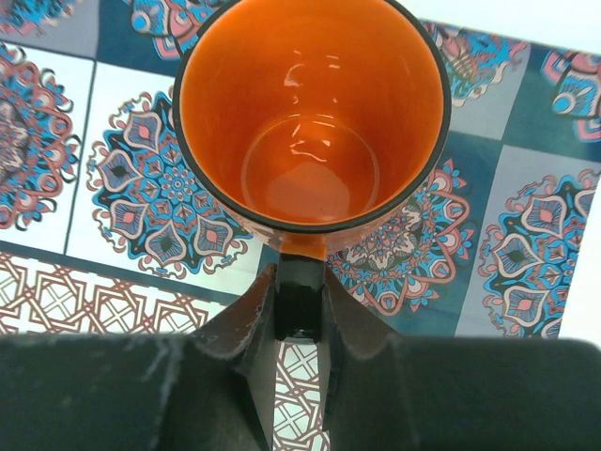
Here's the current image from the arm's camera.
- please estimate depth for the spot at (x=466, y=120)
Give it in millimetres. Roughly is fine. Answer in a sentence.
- Seen from the camera, the spot at (x=466, y=120) lies at a depth of 198mm.
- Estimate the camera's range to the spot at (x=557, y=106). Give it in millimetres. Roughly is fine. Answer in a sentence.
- Along the camera's viewing axis, the spot at (x=557, y=106) is 192mm out.
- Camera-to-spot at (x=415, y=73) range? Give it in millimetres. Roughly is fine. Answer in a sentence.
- The spot at (x=415, y=73) has a depth from the camera of 121mm.
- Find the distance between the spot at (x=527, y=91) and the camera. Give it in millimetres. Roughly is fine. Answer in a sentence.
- Seen from the camera, the spot at (x=527, y=91) lies at a depth of 192mm.
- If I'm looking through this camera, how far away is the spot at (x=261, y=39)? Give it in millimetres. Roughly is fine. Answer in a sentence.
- The distance from the camera to the spot at (x=261, y=39) is 132mm.
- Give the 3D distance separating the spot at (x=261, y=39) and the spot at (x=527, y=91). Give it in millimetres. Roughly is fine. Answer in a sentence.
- The distance from the spot at (x=261, y=39) to the spot at (x=527, y=91) is 147mm.
